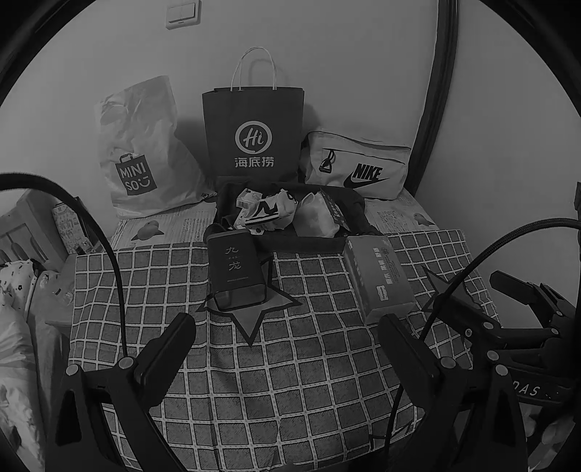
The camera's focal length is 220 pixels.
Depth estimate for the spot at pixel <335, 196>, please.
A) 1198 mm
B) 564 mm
B) 564 mm
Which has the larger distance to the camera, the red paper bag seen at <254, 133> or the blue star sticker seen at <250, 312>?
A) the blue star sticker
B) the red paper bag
B) the red paper bag
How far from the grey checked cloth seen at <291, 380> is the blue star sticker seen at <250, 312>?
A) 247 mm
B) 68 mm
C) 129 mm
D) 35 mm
C) 129 mm
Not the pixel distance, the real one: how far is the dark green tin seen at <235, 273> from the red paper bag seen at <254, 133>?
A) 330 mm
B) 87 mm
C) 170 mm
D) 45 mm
A) 330 mm
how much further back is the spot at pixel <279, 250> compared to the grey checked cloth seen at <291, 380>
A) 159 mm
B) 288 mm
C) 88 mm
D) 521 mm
A) 159 mm
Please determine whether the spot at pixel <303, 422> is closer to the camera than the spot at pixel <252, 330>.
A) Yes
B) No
A) Yes
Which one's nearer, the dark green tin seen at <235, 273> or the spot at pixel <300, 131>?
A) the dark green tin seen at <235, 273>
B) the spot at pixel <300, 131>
A) the dark green tin seen at <235, 273>
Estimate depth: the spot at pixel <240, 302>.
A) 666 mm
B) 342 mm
B) 342 mm
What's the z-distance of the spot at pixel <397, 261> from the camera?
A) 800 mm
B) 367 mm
B) 367 mm
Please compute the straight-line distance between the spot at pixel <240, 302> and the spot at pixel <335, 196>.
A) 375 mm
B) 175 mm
A) 375 mm
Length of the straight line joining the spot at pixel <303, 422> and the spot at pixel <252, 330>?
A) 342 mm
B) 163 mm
B) 163 mm
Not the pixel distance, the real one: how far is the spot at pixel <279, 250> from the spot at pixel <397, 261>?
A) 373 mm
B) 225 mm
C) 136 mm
B) 225 mm
